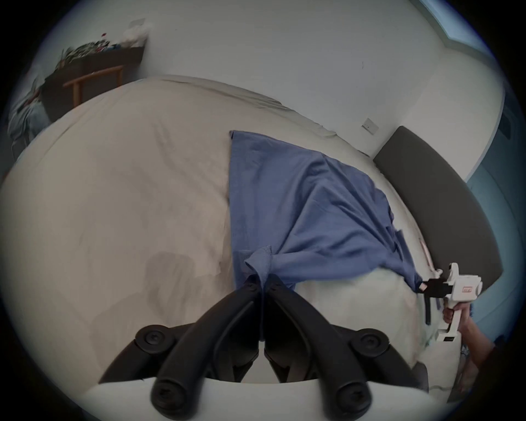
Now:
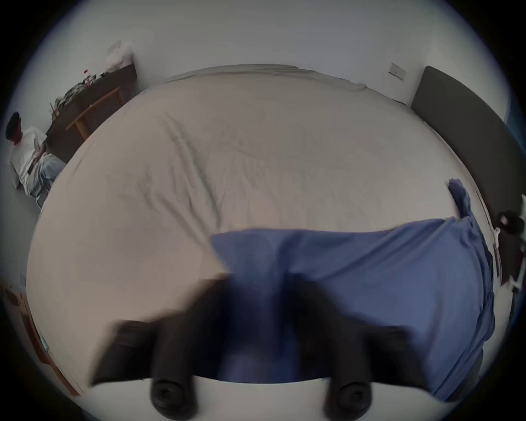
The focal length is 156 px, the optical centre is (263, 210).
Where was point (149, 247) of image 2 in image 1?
[125, 203]
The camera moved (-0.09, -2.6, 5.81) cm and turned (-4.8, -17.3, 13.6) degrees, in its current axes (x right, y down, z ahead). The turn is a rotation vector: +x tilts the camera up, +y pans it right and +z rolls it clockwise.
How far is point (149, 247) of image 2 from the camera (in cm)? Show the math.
Match in image 1: (125, 203)
Lens distortion: too large to triangulate
Depth by eye: about 13.4 cm
